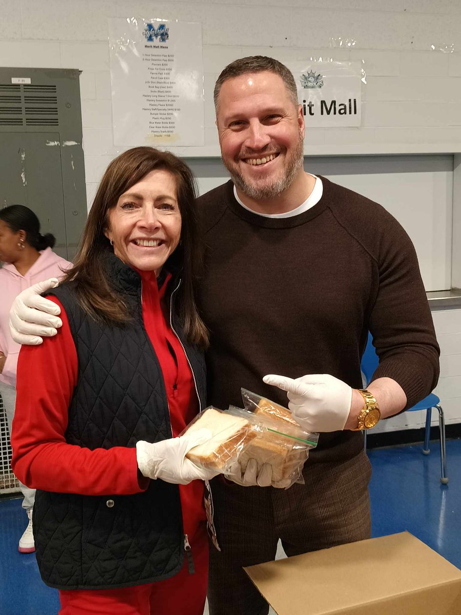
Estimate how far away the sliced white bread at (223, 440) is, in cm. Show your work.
Edge pixels: (240, 412), (198, 466)
Actual span ~ 13.1 cm
Span in the image = sqrt((240 - 198)**2 + (466 - 412)**2) = 68 px
Focal length ~ 560 px
Depth = focal length * actual span / span in the image = 560 * 13.1 / 68 = 107.9 cm
